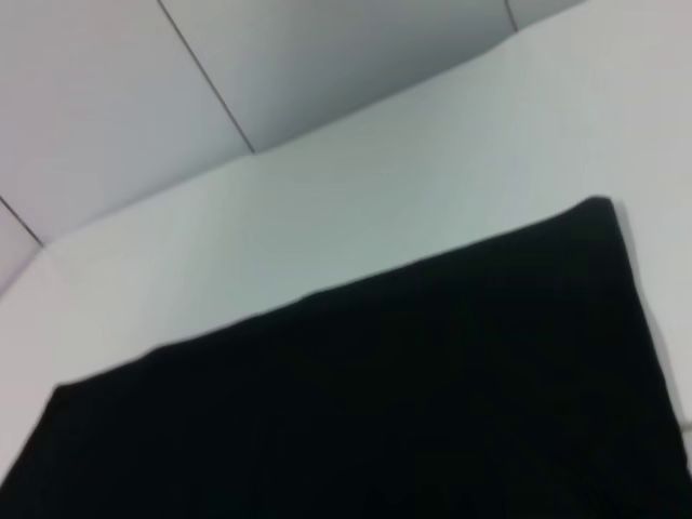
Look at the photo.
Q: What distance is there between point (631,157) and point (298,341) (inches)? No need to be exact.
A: 11 inches
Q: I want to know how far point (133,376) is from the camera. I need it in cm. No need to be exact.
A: 59 centimetres
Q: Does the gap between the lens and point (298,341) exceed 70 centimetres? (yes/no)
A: no
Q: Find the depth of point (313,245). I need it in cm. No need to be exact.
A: 62 centimetres
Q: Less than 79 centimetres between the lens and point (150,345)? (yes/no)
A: yes
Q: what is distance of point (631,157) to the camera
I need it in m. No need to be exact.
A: 0.49 metres
